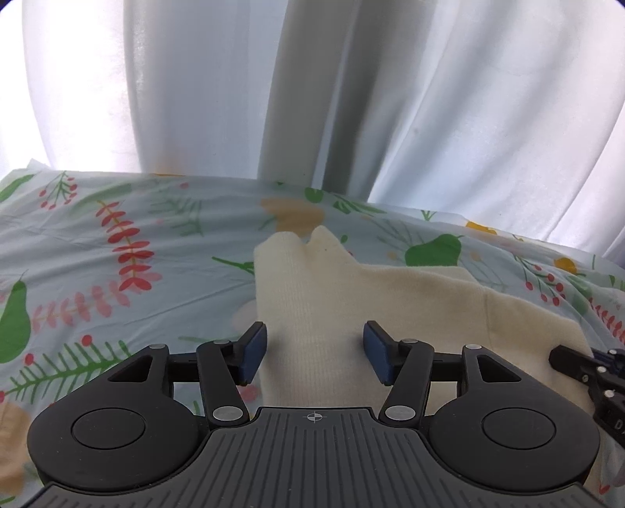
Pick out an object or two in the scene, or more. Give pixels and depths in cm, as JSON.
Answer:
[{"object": "cream garment", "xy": [390, 305], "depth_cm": 16.4}]

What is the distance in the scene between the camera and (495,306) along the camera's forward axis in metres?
0.165

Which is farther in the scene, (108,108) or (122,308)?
(108,108)

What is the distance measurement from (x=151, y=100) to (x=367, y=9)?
0.806 feet

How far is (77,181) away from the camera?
27.3 cm

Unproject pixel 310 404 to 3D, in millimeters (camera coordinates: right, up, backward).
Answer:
(-1, -61, -113)

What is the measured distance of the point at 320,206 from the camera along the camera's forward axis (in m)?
0.306

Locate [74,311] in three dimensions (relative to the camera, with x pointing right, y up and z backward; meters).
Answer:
(-0.189, -0.042, -0.172)

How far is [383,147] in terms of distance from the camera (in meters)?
0.315

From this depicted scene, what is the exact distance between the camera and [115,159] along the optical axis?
31.9 centimetres

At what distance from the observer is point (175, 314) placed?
0.634 ft

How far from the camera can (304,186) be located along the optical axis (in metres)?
0.336

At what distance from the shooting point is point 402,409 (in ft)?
0.205

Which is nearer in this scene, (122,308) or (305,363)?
(305,363)

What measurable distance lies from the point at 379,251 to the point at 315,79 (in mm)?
177

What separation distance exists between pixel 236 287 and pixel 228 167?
17.5 centimetres

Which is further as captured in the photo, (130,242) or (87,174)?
(87,174)

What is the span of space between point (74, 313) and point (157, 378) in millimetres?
176
